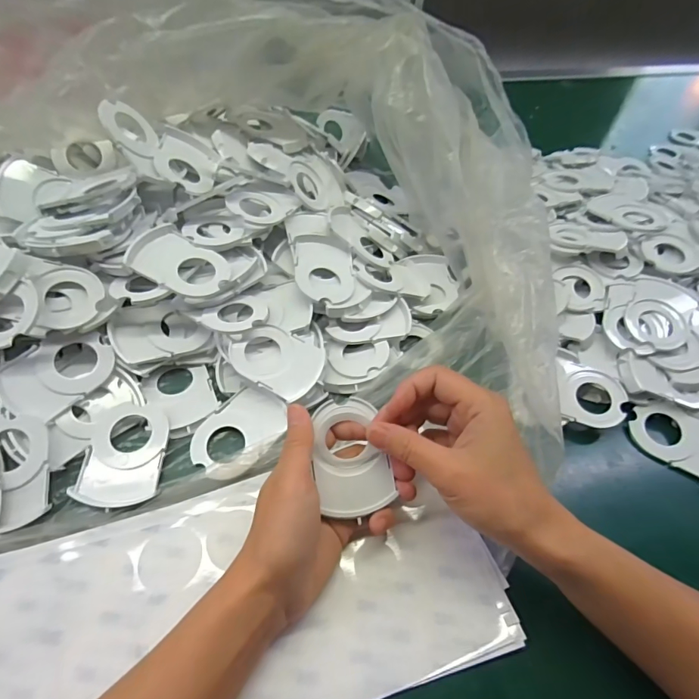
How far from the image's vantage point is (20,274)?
320mm

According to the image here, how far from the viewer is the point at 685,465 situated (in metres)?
0.34

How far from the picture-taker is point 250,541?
0.24 m

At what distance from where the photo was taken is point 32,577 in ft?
0.89

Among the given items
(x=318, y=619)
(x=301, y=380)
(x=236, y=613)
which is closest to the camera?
(x=236, y=613)

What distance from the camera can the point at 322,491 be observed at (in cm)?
27.9

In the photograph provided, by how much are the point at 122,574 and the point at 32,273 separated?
23.1cm

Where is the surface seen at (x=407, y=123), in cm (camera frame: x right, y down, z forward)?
(5.3, -20.6, 39.3)

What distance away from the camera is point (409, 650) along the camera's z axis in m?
0.26

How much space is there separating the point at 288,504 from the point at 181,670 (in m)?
0.09

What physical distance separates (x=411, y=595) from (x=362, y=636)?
0.04 metres

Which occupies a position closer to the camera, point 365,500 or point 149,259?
point 365,500

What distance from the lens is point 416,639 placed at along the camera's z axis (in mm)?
262

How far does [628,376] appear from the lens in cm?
36.8

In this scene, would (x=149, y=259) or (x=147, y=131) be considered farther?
(x=147, y=131)

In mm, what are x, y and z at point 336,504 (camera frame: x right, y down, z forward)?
(-8, 101, 278)

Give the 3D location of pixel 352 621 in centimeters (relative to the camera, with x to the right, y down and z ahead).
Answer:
(0.2, 17.1, 26.6)

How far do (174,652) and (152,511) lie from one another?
10.6 cm

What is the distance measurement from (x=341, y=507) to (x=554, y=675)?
0.542 feet

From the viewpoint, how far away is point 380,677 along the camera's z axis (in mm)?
250

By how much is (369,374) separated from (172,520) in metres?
0.18

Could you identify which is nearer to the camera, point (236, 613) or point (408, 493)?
point (236, 613)

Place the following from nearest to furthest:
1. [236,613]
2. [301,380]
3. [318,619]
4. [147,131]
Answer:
[236,613] → [318,619] → [301,380] → [147,131]
